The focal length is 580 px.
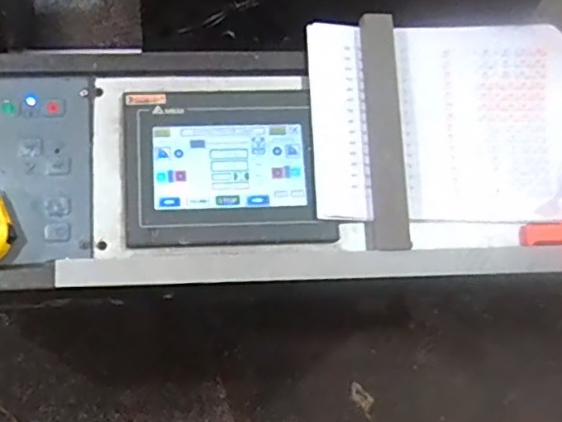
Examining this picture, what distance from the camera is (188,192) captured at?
0.581 meters

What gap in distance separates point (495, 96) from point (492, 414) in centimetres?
111.8

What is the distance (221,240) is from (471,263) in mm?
259

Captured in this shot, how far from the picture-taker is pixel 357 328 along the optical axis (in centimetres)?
157.3

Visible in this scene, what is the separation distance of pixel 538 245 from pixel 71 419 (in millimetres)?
1138

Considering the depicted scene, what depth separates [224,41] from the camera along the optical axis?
38.52 inches

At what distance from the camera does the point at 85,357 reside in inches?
54.74

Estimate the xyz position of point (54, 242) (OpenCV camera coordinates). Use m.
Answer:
(-0.225, 0.031, 0.553)

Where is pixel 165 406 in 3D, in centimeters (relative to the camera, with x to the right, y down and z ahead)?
(-28.7, 48.0, 140.8)

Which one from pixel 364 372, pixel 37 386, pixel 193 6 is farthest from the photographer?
pixel 364 372

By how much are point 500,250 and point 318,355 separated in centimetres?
95.9

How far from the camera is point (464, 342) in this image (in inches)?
62.57

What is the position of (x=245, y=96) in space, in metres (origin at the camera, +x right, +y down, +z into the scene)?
(-0.040, -0.119, 0.611)

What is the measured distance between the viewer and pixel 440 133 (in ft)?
2.115

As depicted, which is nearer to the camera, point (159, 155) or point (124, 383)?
point (159, 155)

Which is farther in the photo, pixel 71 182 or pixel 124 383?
pixel 124 383

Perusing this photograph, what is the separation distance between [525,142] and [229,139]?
1.020 ft

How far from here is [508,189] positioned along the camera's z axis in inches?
25.29

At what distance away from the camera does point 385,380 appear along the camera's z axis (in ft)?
5.028

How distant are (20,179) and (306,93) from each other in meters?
0.307

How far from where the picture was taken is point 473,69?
0.659 metres

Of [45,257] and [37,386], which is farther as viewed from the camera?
[37,386]

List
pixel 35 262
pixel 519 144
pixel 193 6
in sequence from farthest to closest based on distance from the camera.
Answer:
1. pixel 193 6
2. pixel 519 144
3. pixel 35 262
